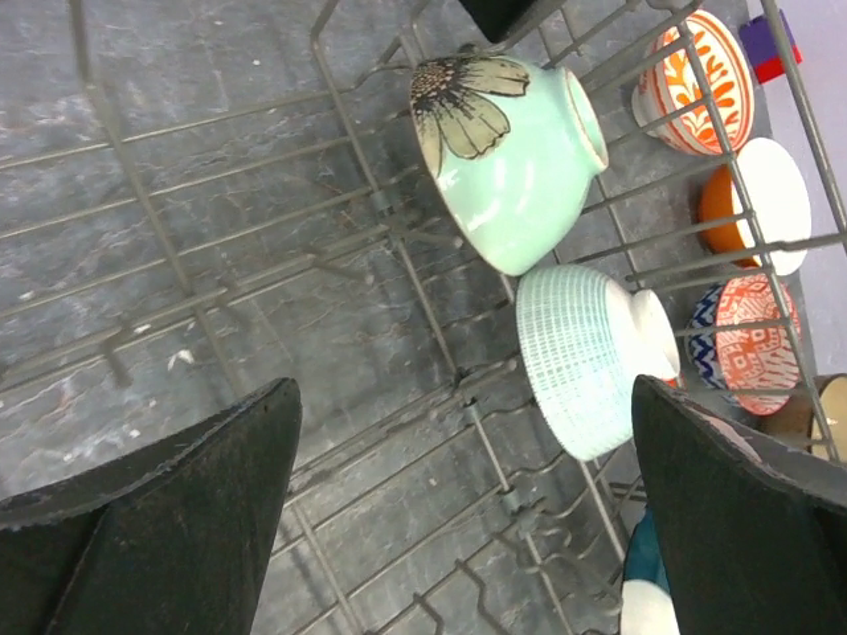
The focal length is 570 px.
**How far the fingers are from the mint green bowl at x=502, y=113?**
The mint green bowl at x=502, y=113 lies roughly 14.8 centimeters from the fingertips.

**Right or left: which way to slide the gripper toward the tan bowl at x=790, y=423?**
From the hand's current position, the tan bowl at x=790, y=423 is to the right.

**does the dish rack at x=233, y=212 fall within 30 centimeters of gripper tips**
yes

**What's the approach distance from the fingertips to the tan bowl at x=790, y=423?**
The remaining forward travel before the fingers are even with the tan bowl at x=790, y=423 is 15.1 centimeters.

